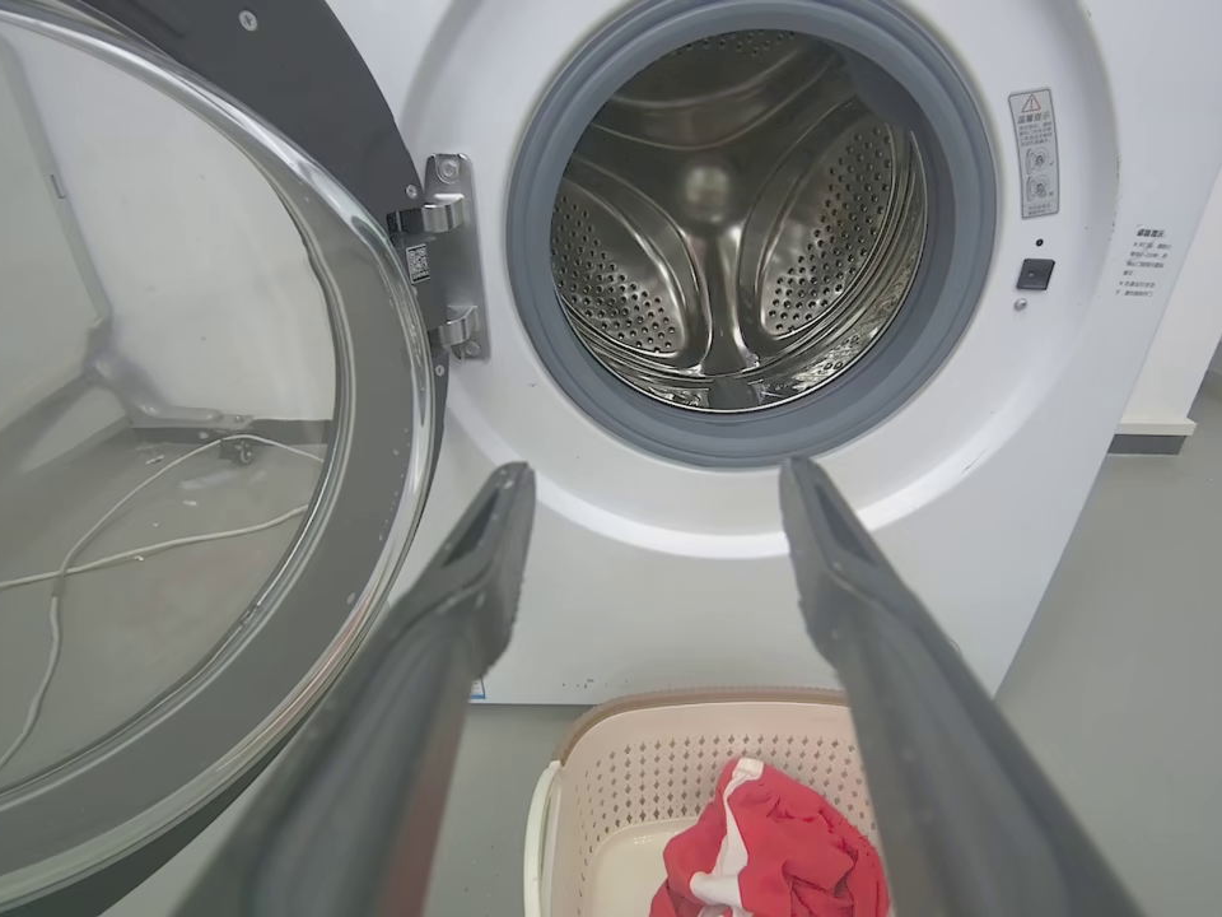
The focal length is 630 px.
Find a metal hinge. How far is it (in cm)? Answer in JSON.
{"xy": [434, 227], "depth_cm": 39.9}
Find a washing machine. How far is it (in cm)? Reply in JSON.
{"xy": [309, 256], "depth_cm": 29.7}
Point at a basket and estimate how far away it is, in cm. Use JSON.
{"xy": [626, 785], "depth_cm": 53.7}
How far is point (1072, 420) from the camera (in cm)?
48.4
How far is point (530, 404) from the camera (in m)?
0.498
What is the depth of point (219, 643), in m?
0.310
